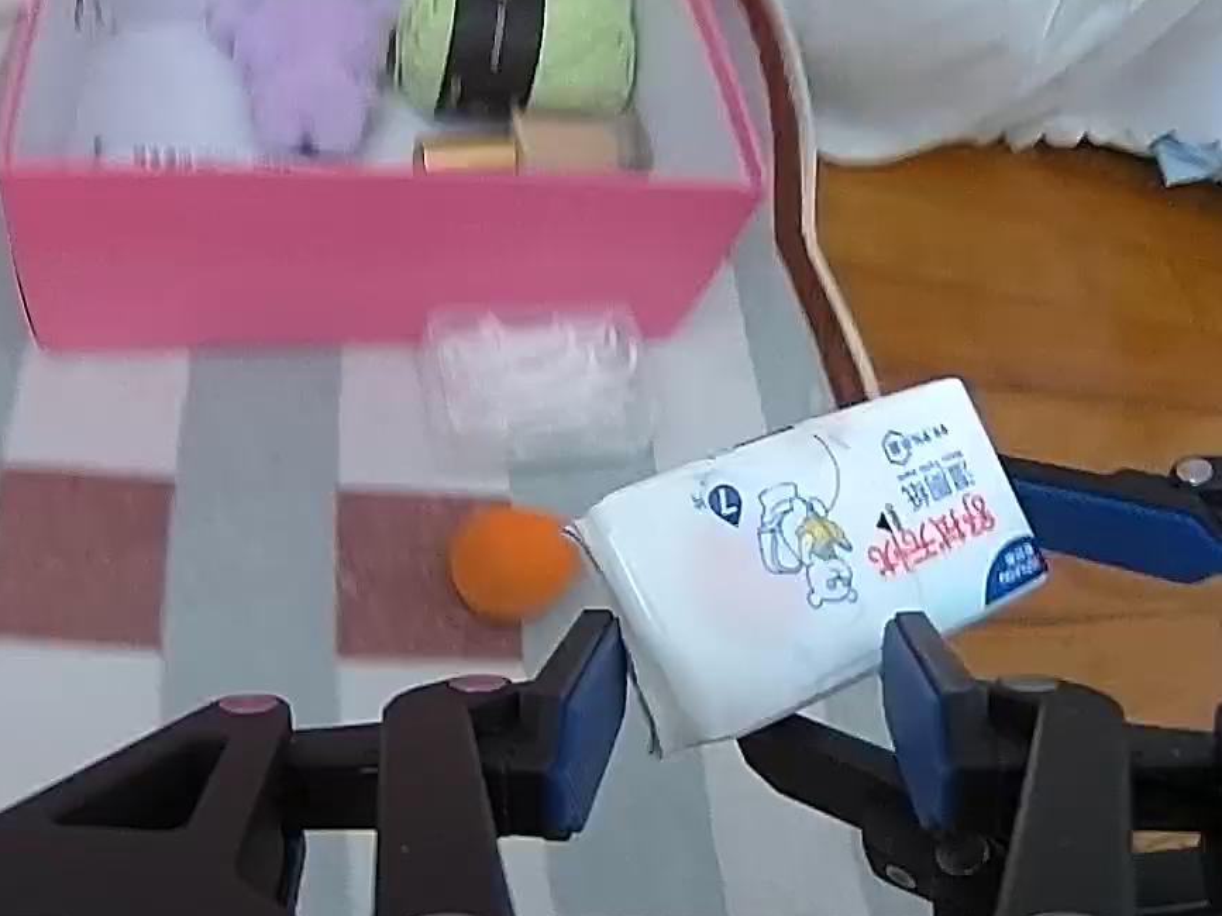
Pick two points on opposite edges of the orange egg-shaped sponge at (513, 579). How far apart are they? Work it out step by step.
Physical span: about 4.1 cm
Edge pixels: (513, 506), (513, 622)
Span in pixels = 622 - 506 = 116 px
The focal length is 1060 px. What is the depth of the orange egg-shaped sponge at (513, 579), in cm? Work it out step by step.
Distance from the camera = focal length * physical span / span in pixels = 1060 * 4.1 / 116 = 37.5 cm
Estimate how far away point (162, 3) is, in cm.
43.9
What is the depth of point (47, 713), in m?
0.282
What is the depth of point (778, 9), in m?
0.522
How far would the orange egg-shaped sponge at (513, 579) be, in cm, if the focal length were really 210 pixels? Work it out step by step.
Distance from the camera = focal length * physical span / span in pixels = 210 * 4.1 / 116 = 7.4 cm
